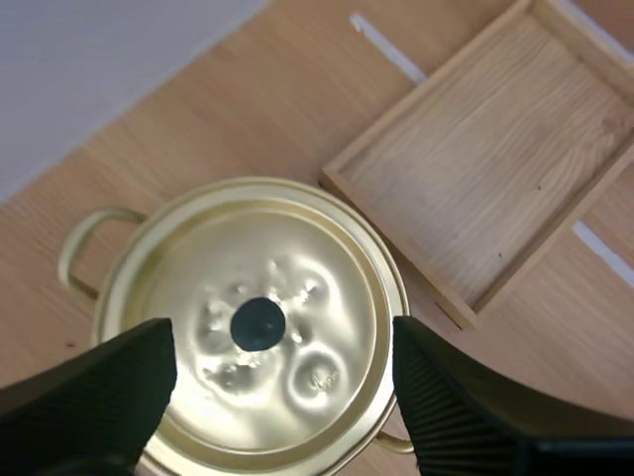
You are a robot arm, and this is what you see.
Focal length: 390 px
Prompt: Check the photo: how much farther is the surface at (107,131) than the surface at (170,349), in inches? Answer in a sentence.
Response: Behind the surface at (170,349), at a greater camera distance, sits the surface at (107,131), by 7.1 in.

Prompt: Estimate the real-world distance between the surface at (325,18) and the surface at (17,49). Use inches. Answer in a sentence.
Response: A string stretched from the surface at (325,18) to the surface at (17,49) would measure 9.9 in.

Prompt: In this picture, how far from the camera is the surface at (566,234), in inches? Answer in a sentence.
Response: The depth at the surface at (566,234) is 12.3 in.

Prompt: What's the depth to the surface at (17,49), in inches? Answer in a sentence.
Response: The distance between the lens and the surface at (17,49) is 12.0 in.

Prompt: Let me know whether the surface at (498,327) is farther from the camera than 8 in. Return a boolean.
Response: True

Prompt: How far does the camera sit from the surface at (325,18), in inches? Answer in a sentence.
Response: The distance between the lens and the surface at (325,18) is 13.2 in.

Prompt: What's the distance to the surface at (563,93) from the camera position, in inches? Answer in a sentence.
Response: The estimated depth of the surface at (563,93) from the camera is 13.0 in.

